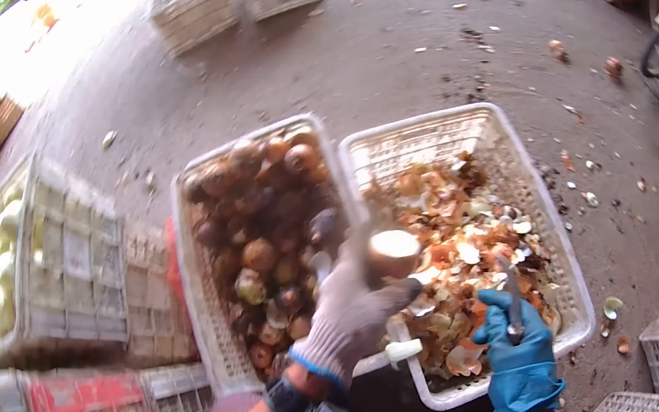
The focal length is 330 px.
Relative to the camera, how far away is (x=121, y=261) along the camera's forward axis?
0.610 metres

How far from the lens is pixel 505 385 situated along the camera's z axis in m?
0.246

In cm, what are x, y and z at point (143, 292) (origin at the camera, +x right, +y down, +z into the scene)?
(-43.5, 17.5, 65.4)

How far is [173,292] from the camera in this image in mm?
786

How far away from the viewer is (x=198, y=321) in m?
0.552

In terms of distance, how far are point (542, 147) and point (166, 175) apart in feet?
4.023

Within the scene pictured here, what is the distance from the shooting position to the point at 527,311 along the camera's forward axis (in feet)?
0.900

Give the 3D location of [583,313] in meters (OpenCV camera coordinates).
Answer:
(0.450, 0.177, 0.434)

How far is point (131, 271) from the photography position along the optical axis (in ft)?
2.074

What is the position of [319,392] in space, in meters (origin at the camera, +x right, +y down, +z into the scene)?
(-0.014, 0.176, 0.280)

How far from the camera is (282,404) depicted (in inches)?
10.42

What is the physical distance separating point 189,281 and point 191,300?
0.038 meters

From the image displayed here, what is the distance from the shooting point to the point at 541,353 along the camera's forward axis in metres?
0.242

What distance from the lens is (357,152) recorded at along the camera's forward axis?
0.674 metres

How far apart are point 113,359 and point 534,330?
0.706 meters

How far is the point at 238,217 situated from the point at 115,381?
43.7cm

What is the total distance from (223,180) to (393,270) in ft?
1.398
